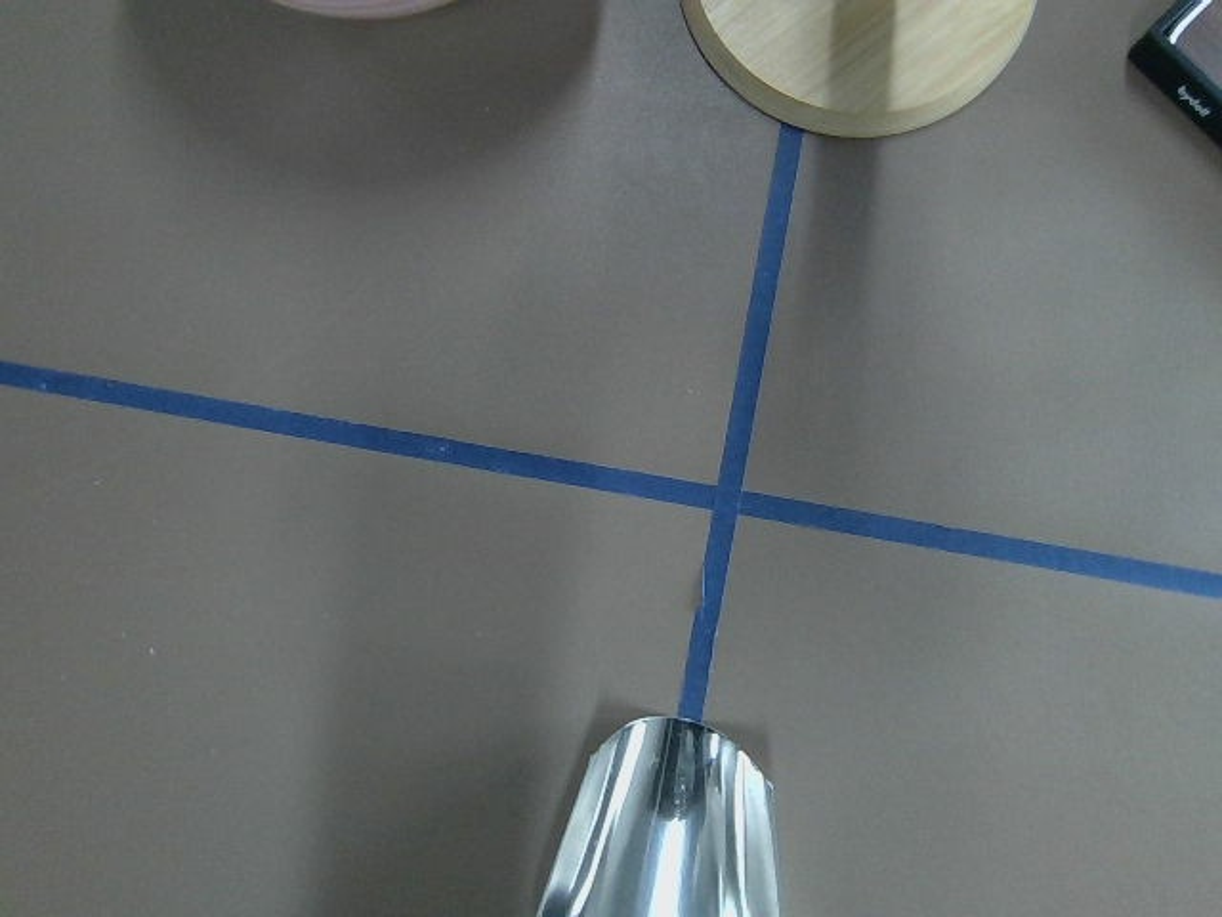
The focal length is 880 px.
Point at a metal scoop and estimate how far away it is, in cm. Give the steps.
Pixel: (673, 826)
Edge pixels: (571, 816), (772, 816)
Apparent size = 772 - 571 = 201 px
Actual size ~ 7.7 cm
Depth = focal length * actual size / apparent size = 880 * 7.7 / 201 = 33.7 cm
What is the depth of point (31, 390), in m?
0.368
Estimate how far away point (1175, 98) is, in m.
0.367
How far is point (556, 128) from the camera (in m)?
0.373
